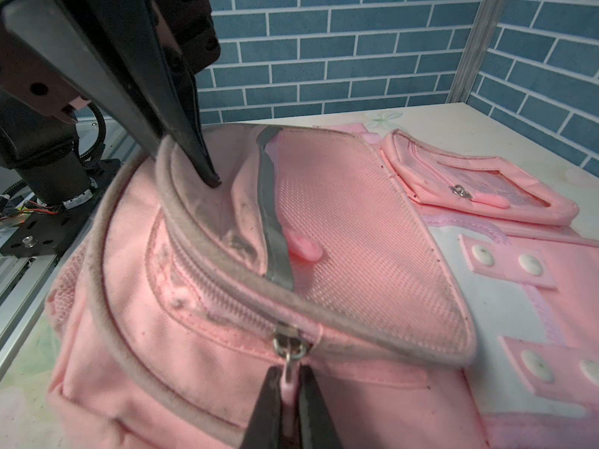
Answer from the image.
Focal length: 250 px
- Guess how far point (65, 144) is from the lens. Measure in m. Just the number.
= 0.303
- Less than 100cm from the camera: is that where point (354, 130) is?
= yes
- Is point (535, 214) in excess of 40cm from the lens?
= no
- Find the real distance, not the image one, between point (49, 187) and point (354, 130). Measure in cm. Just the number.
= 49.2
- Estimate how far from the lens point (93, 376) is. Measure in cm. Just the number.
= 9.7
